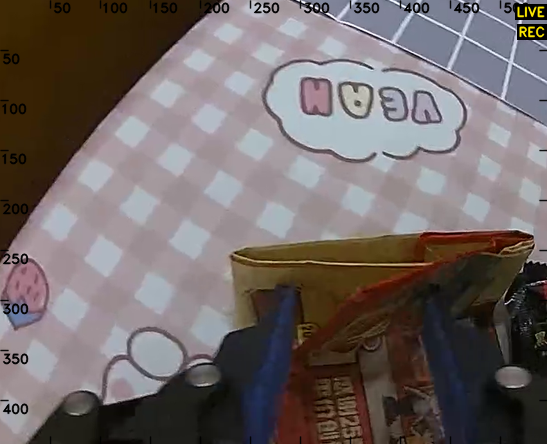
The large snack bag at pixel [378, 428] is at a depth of 0.126 m.
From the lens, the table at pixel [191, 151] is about 0.176 m away.
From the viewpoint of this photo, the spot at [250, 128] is 0.183 m away.
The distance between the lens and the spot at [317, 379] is 0.132 m.
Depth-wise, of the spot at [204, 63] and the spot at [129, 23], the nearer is the spot at [204, 63].
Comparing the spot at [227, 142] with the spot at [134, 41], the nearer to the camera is the spot at [227, 142].
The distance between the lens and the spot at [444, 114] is 0.193 m.
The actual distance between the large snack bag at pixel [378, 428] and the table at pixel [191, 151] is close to 0.128 m.
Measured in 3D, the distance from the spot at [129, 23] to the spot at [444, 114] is 0.196 m.
